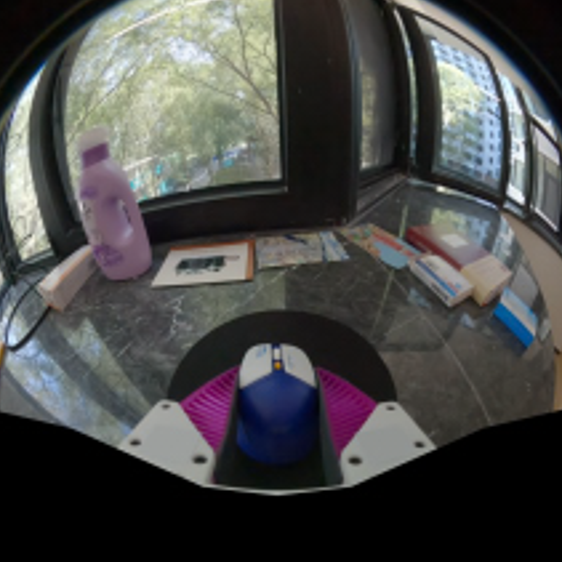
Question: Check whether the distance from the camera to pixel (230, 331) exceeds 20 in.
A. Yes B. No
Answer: B.

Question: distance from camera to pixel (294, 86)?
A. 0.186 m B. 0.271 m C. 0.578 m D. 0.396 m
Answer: B.

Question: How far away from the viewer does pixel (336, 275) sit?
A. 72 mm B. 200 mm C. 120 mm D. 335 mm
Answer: D.

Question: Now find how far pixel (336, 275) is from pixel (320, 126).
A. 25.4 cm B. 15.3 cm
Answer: A.

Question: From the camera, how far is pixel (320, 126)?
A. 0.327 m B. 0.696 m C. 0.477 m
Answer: A.

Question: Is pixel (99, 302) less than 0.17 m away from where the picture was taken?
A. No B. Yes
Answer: A.

